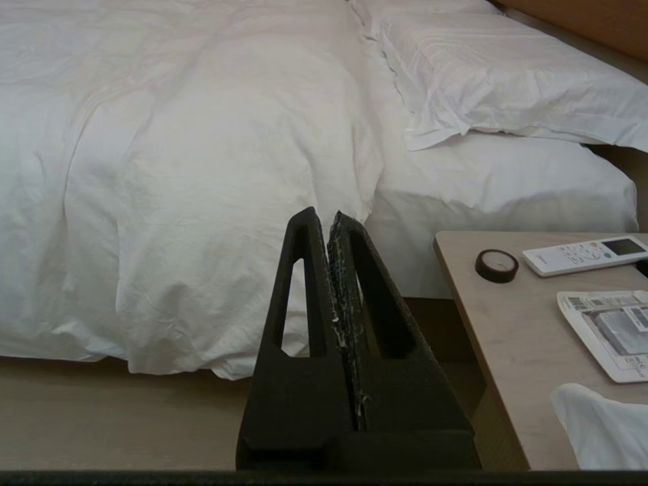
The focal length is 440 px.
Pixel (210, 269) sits 62.8 centimeters from the camera.
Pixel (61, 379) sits 98.1 centimeters from the camera.
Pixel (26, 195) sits 68.2 centimeters from the camera.
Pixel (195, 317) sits 64.8 centimeters from the camera.
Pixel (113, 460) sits 85.5 centimeters from the camera.
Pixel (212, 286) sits 63.4 centimeters from the camera.
